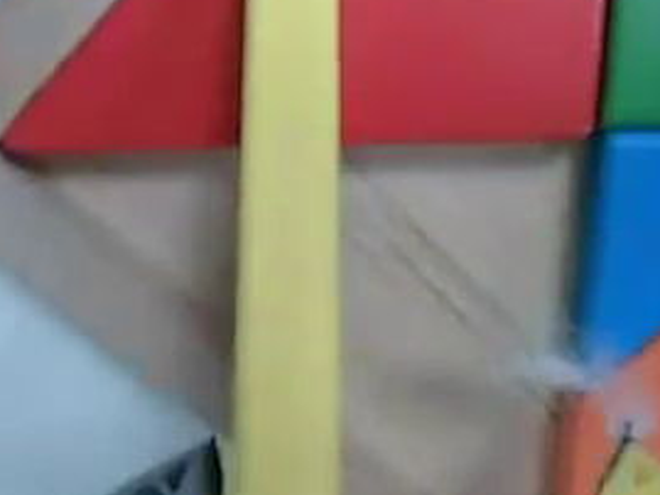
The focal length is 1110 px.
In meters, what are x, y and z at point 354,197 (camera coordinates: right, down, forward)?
(0.003, -0.006, 0.140)

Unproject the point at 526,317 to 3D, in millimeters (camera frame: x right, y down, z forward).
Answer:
(25, 9, 144)

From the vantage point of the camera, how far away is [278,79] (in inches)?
4.39

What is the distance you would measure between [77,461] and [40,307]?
0.024 m

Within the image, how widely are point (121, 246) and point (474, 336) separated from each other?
0.047 metres

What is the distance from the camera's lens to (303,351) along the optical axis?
0.106 metres

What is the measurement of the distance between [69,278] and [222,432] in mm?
29

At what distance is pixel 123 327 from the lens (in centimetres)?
14.4

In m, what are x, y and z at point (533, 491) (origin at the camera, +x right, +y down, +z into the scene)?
(0.028, 0.034, 0.152)

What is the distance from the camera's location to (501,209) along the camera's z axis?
14.0 centimetres

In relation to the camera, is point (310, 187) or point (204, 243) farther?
point (204, 243)

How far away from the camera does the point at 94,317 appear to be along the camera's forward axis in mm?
144

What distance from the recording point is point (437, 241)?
0.465 ft

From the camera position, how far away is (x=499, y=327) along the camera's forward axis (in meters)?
0.145

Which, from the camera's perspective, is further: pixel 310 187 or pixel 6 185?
pixel 6 185

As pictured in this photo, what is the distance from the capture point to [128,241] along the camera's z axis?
0.142 meters

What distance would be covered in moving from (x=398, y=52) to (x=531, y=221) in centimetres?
3.0

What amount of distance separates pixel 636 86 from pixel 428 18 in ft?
0.081

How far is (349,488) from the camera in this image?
0.147 meters

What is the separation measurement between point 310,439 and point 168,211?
4.6 centimetres

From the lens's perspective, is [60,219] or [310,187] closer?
[310,187]
